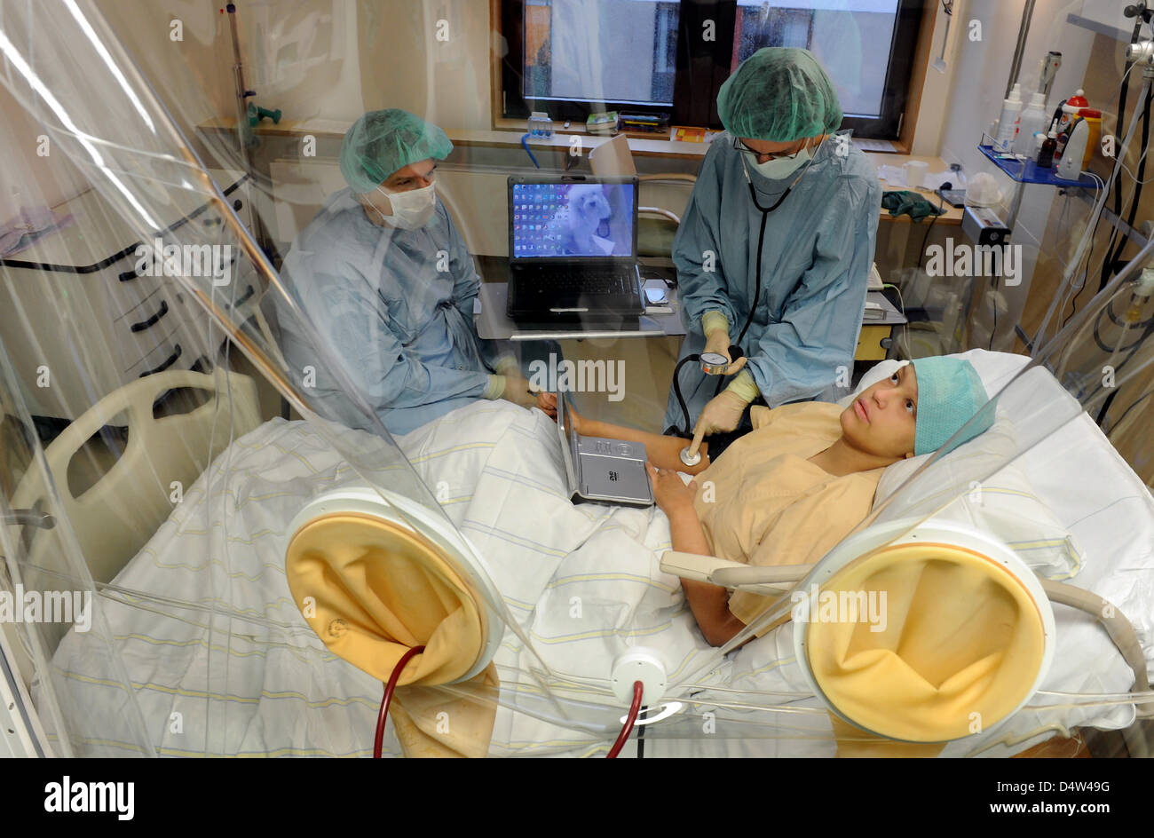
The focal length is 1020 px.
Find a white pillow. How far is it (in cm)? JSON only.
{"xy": [982, 481], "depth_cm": 149.9}
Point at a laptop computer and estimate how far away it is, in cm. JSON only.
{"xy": [573, 250], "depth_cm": 232.1}
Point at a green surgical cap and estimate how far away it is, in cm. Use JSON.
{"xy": [779, 97], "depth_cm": 195.2}
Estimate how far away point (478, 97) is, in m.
2.152
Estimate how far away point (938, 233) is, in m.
2.358
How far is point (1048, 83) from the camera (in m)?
2.012
